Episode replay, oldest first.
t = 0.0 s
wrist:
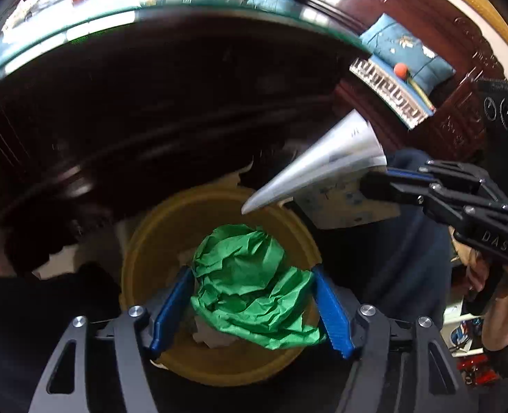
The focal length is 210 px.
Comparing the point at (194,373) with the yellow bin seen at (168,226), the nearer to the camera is the point at (194,373).
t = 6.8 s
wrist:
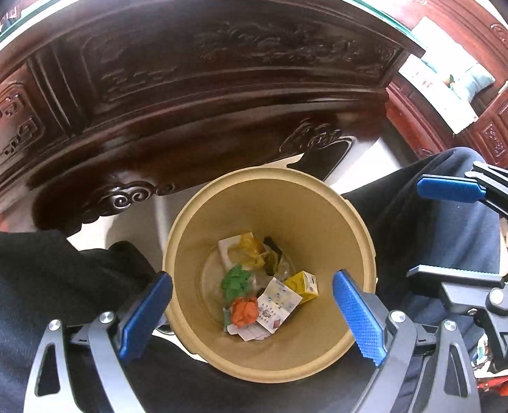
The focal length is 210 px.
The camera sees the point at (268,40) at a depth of 0.155 meters.
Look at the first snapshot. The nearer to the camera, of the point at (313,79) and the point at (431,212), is the point at (431,212).
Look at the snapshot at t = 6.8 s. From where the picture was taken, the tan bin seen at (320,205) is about 0.322 meters away.
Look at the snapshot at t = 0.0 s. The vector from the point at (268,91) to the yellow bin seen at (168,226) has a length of 0.235 meters.
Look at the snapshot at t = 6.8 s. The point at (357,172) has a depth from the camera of 0.628 meters.
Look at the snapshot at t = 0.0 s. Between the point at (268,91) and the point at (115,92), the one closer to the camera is the point at (115,92).
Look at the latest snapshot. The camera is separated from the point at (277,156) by 0.310 meters.
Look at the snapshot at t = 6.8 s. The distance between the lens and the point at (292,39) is 0.161 meters.
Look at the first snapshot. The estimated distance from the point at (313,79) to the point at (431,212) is 0.269 meters.
